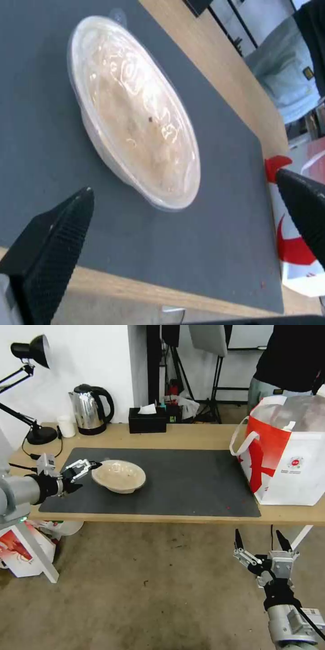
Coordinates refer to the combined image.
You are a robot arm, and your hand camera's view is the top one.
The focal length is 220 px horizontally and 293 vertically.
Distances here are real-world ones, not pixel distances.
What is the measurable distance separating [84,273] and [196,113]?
0.348 metres

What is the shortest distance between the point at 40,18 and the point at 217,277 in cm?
40.3

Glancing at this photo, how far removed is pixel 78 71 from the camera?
220mm

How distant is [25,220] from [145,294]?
6.10 inches

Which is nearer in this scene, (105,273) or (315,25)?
(105,273)

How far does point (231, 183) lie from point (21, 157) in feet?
1.407

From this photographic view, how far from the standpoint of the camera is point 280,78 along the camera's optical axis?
1.203 m

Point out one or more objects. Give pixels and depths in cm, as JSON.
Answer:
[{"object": "bowl", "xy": [138, 121], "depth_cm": 32.1}]

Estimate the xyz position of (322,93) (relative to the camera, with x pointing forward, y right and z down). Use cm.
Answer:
(110.2, 81.8, -26.6)

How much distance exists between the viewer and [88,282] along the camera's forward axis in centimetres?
23.1

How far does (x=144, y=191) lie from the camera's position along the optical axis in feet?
0.802

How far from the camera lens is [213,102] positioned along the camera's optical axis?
1.825 feet

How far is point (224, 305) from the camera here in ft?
1.267

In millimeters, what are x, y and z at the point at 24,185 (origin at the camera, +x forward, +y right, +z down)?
(214, -135, 17)

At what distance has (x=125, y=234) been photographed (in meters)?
0.280

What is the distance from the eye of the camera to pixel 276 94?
1.234 meters

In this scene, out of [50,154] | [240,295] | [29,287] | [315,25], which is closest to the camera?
[29,287]

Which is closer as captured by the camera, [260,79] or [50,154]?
[50,154]
